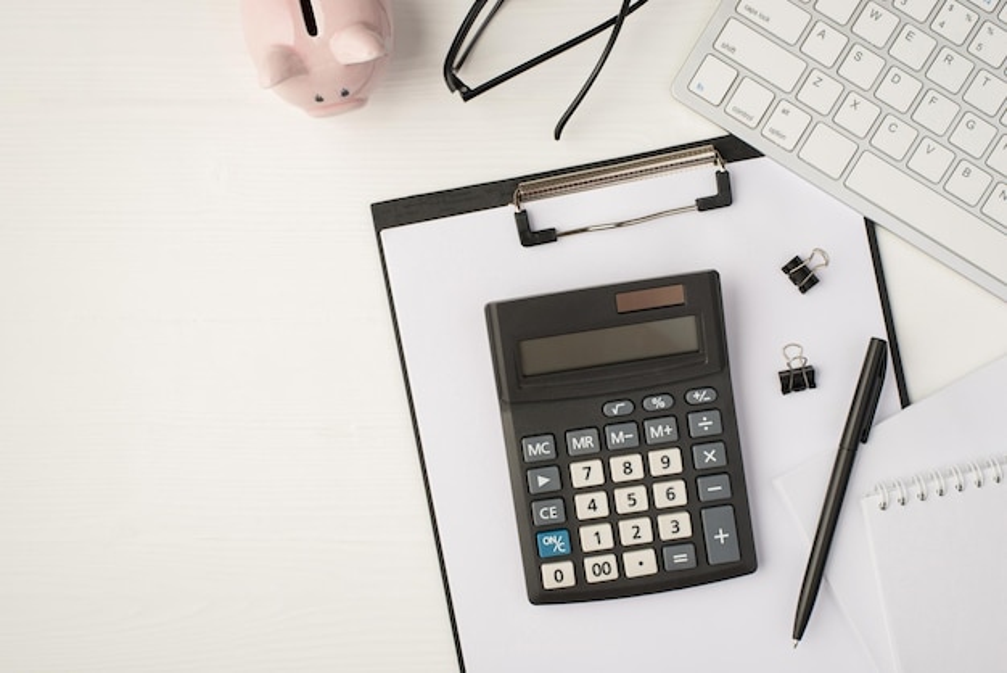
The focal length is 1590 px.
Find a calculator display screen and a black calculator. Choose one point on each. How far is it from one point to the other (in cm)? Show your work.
Calculator display screen: at (610, 345), depth ≈ 69.6 cm
Black calculator: at (621, 438), depth ≈ 69.5 cm
Gap in the image plane ≈ 4.1 cm
Depth gap = 69.6 − 69.5 = 0.1 cm
Straight-line distance = √(gap in the image plane² + depth gap²) = √(4.1² + 0.1²) = 4.1 cm
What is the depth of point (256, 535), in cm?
73.2
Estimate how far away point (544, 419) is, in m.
0.697
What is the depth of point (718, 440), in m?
0.697
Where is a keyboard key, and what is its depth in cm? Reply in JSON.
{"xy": [760, 55], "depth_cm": 70.1}
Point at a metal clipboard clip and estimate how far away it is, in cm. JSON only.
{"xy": [613, 179], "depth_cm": 71.2}
